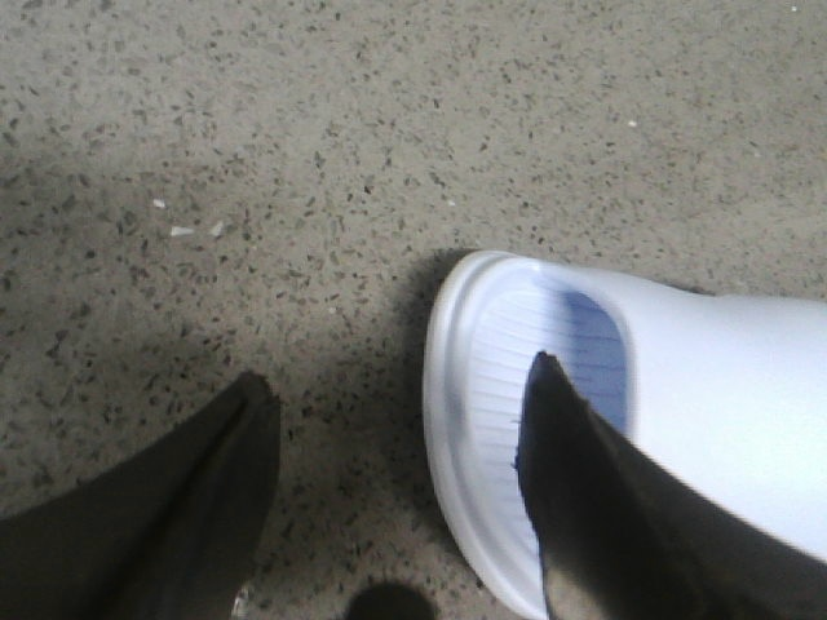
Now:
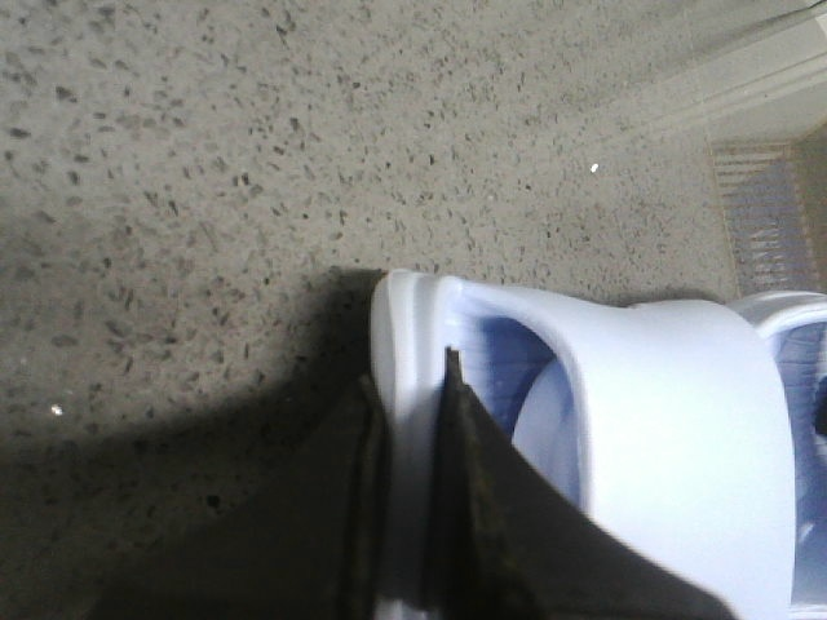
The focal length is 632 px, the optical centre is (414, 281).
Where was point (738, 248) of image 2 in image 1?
out of view
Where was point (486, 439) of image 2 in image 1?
on the gripper
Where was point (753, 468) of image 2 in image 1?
out of view
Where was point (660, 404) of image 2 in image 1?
out of view
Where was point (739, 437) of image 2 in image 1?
out of view
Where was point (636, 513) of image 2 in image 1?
out of view
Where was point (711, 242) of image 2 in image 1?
out of view
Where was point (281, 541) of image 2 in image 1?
on the gripper
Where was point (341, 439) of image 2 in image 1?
on the gripper
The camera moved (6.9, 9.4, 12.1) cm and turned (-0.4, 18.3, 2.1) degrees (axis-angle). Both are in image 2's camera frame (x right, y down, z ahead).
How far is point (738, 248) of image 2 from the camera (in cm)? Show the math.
In image 1: out of view, so can't triangulate
Depth: about 37.4 cm
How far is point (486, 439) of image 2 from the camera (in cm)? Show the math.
In image 1: it moves with the camera, so can't triangulate
Depth: about 9.6 cm
